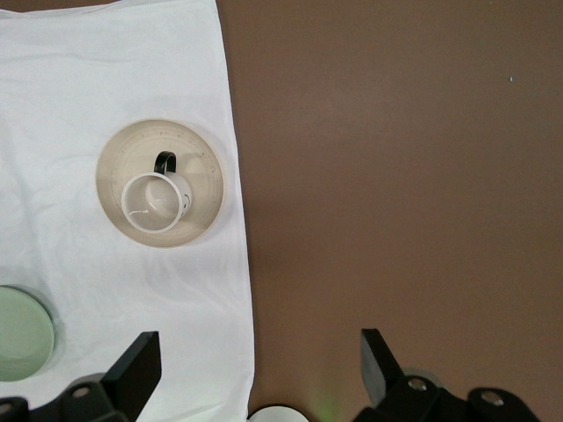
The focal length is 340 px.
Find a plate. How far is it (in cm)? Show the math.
Pixel: (203, 176)
Edges: (96, 183), (223, 183)
Span in pixels = 223 - 96 = 127 px
True span ≈ 22.3 cm
Depth = focal length · true span / span in pixels = 340 · 22.3 / 127 = 59.7 cm
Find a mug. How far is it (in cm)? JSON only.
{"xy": [155, 202], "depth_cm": 59.8}
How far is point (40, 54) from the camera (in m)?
0.57
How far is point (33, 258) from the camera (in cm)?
64.0
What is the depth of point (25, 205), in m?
0.62
